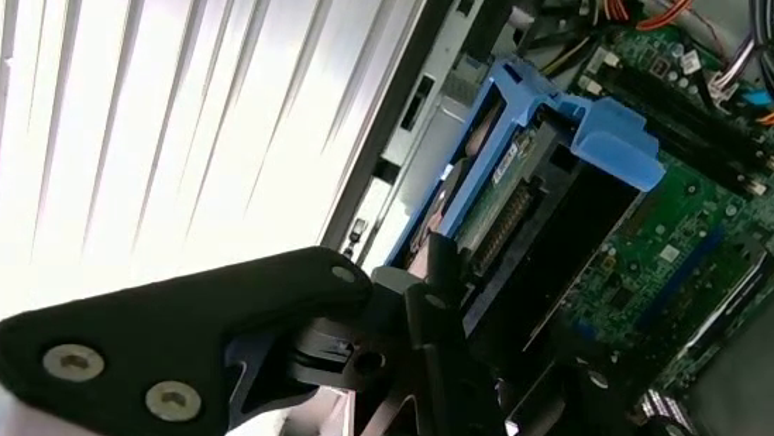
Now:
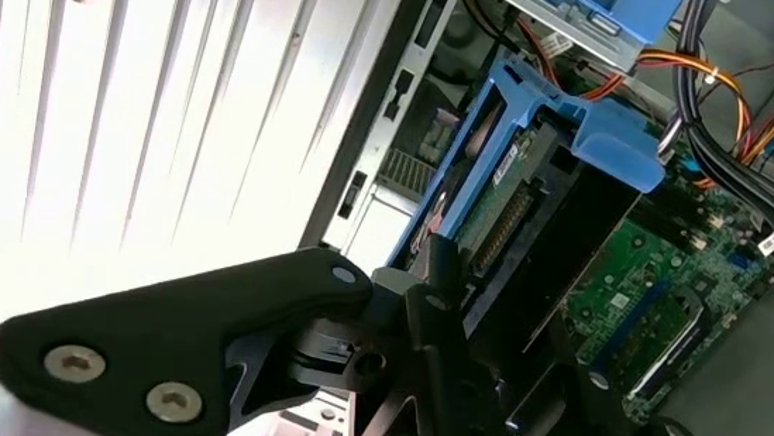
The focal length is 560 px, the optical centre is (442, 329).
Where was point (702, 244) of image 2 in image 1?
[762, 189]
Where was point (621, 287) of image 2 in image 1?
[671, 238]
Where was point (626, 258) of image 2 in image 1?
[678, 207]
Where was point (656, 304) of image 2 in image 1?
[710, 254]
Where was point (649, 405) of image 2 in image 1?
[695, 367]
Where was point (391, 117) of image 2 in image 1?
[464, 13]
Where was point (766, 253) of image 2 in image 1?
out of view
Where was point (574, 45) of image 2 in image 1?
out of view
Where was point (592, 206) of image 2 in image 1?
on the gripper
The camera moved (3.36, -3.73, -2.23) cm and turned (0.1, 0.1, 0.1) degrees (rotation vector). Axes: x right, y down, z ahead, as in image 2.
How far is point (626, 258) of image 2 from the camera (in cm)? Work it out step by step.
Match in image 1: (678, 207)
Lens distortion: small
Corrected for the turn = (678, 207) rotated by (-0.1, -0.1, -0.1) degrees = (677, 208)
Disparity in x = 677 - 626 = 51 px
Pixels from centre = 677 - 442 = 235 px
Depth = (focal length * move right - pixels from centre * move ahead) / disparity = (560 * 3.36 - 235 * (-2.23)) / 51 = (1881.6 - (-524.05)) / 51 = 2405.65 / 51 = 47.2 cm
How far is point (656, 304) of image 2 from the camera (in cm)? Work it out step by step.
Match in image 1: (710, 254)
Lens distortion: small
Corrected for the turn = (710, 254) rotated by (-0.1, -0.1, -0.1) degrees = (709, 255)
Disparity in x = 709 - 656 = 53 px
Pixels from centre = 709 - 442 = 267 px
Depth = (focal length * move right - pixels from centre * move ahead) / disparity = (560 * 3.36 - 267 * (-2.23)) / 53 = (1881.6 - (-595.41)) / 53 = 2477.01 / 53 = 46.7 cm
